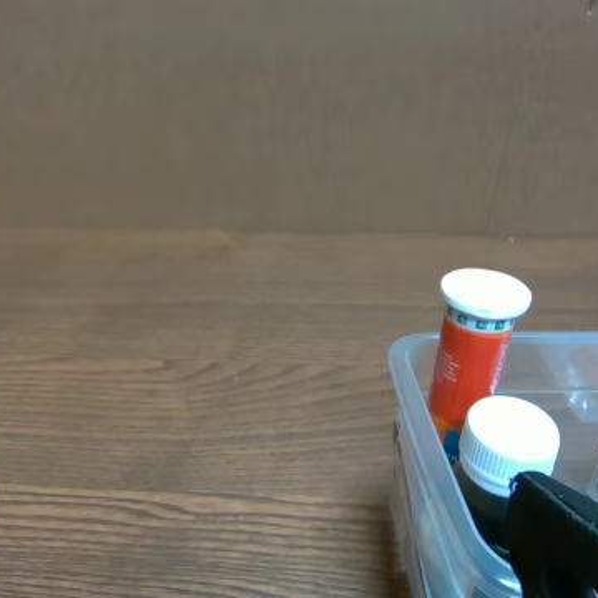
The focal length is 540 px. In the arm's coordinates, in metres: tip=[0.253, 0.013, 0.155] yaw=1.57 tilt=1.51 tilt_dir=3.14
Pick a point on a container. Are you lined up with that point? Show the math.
Container: at (421, 434)
Where the gripper would land, going straight down: below the image
Error right in the image ≈ 0.066 m
Error up in the image ≈ 0.084 m
Image right, in the arm's axes = (cos(yaw), sin(yaw)) = (cos(1.57), sin(1.57)) = (0.001, 1.000)
Image up, in the arm's axes = (-sin(yaw), cos(yaw)) = (-1.000, 0.001)
Move = error right × image right + error up × image up = 0.066 × (0.001, 1.000) + 0.084 × (-1.000, 0.001) = (-0.084, 0.066) m
Target = tip + move = (0.253, 0.013) + (-0.084, 0.066) = (0.169, 0.079) m
Length of the move = √((-0.084)² + 0.066²) = 0.107 m
Lined up (within 0.02 m)? 0.107 ≥ 0.02, so no
